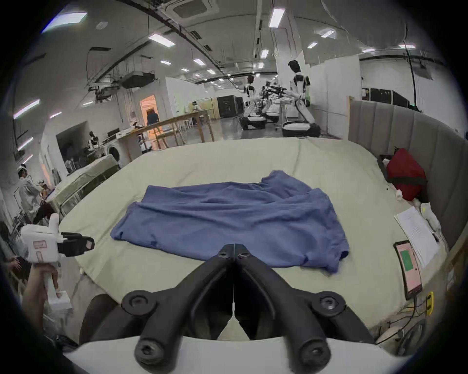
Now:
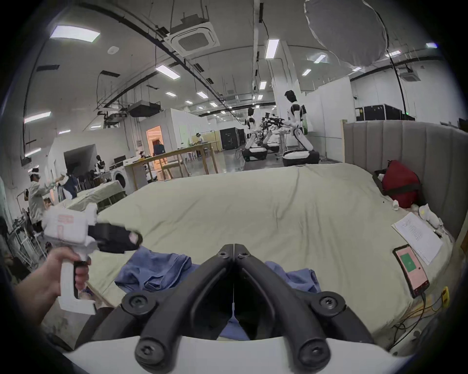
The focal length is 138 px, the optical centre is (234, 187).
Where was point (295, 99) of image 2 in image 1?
[298, 70]
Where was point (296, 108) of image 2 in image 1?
[299, 79]
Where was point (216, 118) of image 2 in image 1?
[213, 85]
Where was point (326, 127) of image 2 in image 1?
[329, 102]
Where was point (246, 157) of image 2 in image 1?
[244, 125]
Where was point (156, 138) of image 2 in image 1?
[150, 107]
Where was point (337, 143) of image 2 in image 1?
[339, 120]
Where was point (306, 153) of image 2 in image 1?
[307, 125]
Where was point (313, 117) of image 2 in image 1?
[316, 90]
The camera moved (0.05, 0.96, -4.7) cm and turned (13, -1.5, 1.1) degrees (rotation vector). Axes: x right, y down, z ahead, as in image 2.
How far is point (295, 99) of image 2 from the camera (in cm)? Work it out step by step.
Same point in image 1: (298, 70)
Lens distortion: too large to triangulate
Depth by eye ≈ 206.5 cm
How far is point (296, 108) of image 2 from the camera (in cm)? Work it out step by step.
Same point in image 1: (299, 79)
Lens distortion: too large to triangulate
Depth by eye ≈ 198.4 cm
